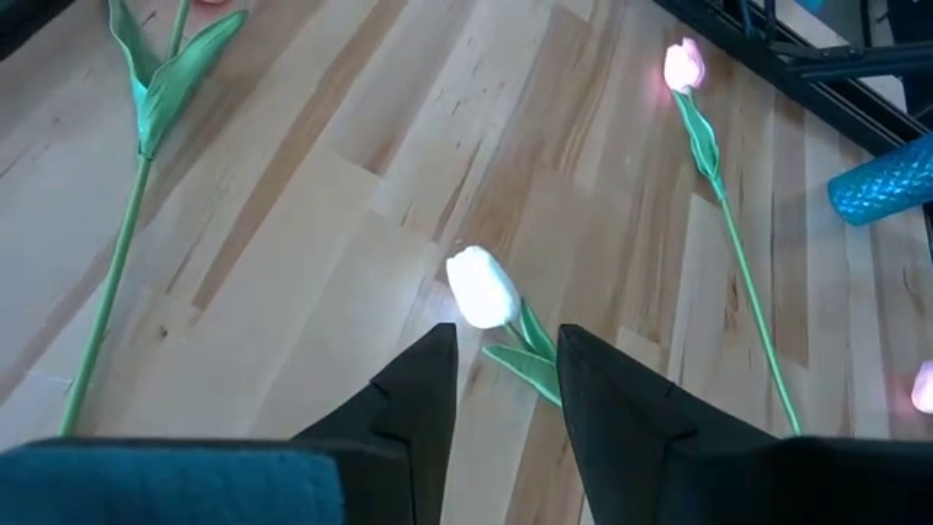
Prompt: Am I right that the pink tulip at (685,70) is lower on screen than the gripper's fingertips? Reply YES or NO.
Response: NO

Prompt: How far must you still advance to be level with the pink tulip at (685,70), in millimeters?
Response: 344 millimeters

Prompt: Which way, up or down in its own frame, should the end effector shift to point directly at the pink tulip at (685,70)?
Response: Up

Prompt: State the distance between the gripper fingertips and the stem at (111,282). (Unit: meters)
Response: 0.199 meters

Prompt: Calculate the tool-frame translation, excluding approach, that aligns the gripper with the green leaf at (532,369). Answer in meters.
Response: Right by 0.024 meters, down by 0.087 meters

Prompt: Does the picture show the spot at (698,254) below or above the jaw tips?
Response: Above

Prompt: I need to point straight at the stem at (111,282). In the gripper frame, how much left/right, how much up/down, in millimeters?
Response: Left by 171 millimeters, down by 23 millimeters

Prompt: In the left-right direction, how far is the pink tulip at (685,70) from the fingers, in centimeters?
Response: Right by 17.6 centimeters

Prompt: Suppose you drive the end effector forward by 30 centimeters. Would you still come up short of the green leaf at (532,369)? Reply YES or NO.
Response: NO

